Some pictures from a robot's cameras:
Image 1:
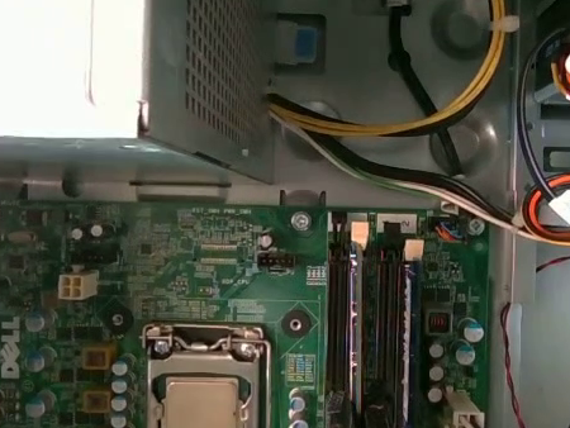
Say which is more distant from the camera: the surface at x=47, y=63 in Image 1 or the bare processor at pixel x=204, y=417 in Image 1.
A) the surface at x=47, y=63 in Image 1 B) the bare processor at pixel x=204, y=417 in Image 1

B

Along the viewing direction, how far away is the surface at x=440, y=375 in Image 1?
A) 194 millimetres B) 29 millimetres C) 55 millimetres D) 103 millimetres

A

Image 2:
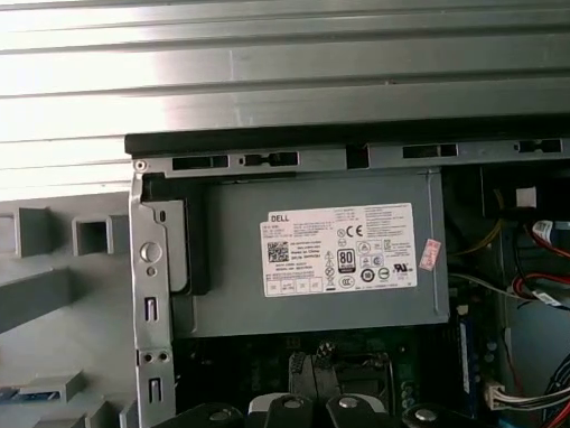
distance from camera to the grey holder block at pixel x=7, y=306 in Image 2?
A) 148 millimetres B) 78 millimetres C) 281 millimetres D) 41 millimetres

C

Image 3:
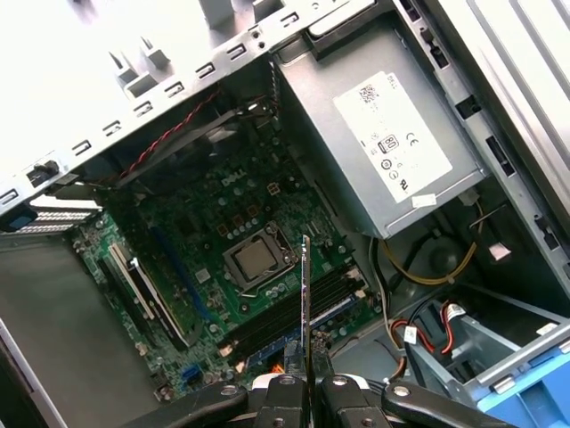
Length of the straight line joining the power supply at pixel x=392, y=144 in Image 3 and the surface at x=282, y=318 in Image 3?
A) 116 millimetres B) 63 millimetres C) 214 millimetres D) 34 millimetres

C

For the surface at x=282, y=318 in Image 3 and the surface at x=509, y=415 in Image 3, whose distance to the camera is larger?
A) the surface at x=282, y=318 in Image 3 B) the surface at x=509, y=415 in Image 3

A

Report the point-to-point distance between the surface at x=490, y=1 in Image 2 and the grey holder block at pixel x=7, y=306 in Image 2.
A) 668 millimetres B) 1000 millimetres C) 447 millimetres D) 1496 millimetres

C

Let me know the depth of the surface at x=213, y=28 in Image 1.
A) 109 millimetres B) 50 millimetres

A

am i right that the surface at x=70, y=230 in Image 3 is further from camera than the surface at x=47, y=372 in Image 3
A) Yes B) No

A

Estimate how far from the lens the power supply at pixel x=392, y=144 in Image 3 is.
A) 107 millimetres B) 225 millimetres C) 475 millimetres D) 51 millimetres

B

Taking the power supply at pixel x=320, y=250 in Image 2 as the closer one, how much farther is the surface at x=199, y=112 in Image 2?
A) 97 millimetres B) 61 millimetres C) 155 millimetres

C

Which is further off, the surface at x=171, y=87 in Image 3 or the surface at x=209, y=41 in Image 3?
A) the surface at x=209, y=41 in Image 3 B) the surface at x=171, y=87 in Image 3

A

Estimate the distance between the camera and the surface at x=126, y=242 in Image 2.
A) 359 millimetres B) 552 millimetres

A

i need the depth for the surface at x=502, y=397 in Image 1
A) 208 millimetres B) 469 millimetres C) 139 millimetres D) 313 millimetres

A

